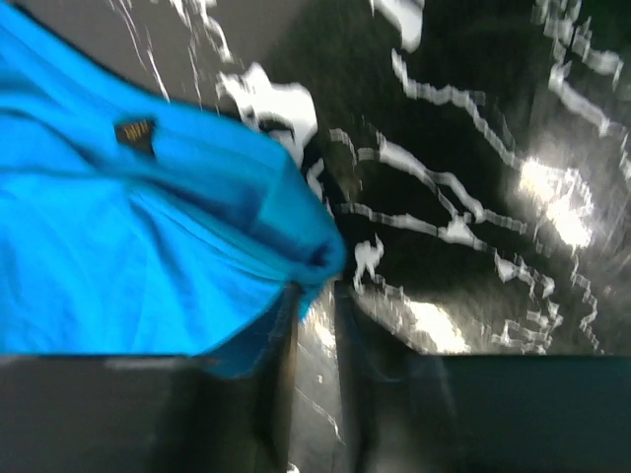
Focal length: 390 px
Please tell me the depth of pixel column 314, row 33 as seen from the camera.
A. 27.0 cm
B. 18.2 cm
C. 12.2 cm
C
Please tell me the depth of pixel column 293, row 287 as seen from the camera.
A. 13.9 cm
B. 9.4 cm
A
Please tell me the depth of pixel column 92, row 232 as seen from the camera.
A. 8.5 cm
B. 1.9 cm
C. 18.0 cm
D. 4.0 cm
C
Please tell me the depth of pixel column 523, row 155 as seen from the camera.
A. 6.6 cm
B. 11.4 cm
B
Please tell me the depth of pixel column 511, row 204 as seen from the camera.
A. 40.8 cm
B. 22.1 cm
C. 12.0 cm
C
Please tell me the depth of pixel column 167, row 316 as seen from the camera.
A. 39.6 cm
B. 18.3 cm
B
